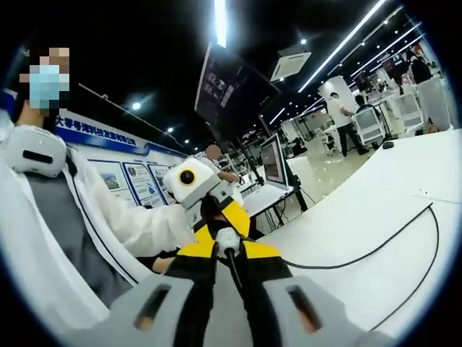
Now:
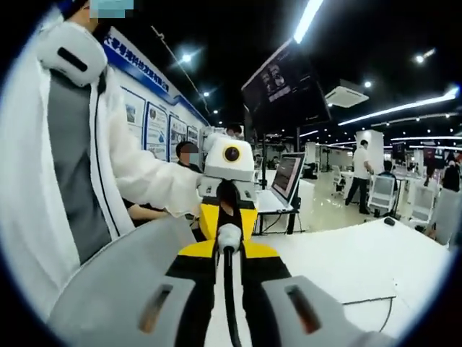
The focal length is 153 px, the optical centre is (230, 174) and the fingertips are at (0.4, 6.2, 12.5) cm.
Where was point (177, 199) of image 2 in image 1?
[179, 235]
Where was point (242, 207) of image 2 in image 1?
[223, 208]
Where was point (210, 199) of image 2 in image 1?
[198, 224]
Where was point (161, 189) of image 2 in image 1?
[163, 233]
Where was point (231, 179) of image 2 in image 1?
[206, 194]
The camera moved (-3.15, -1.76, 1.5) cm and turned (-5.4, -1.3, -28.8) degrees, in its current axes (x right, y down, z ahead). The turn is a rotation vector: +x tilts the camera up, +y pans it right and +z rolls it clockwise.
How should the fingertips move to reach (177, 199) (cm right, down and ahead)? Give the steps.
In image 1: (179, 235)
Lens distortion: too large to triangulate
Estimated depth ≈ 33.6 cm
Right of the camera ≈ -12.4 cm
Down from the camera ≈ 5.9 cm
Offset = (right, down, depth) − fingertips = (-12.4, 5.9, 33.6) − (0.4, 6.2, 12.5) = (-12.8, -0.3, 21.1) cm
Would closing now pinch that exact spot? no
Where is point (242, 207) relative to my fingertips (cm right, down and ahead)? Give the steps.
In image 1: (223, 208)
Lens distortion: small
Without the rotation = (223, 208) rotated by (5.4, 1.3, 28.8) degrees = (215, 187)
Shift in x = 215 − 242 = -27 px
Pixels from centre = 215 − 230 = -15 px
Depth = (focal length × move right − pixels from centre × move ahead) ÷ shift = (153 × (-3.15) − (-15) × 1.5) ÷ (-27) = (-481.95 − (-22.5)) ÷ (-27) = -459.45 ÷ (-27) = 17.0 cm
Right of the camera = (x − centre x) × depth ÷ focal length = (242 − 230) × 17.0 ÷ 153 = 1.3 cm
Down from the camera = (y − centre y) × depth ÷ focal length = (207 − 174) × 17.0 ÷ 153 = 3.7 cm
Offset = (right, down, depth) − fingertips = (1.3, 3.7, 17.0) − (0.4, 6.2, 12.5) = (0.9, -2.5, 4.5) cm
Would closing now pinch that exact spot? no
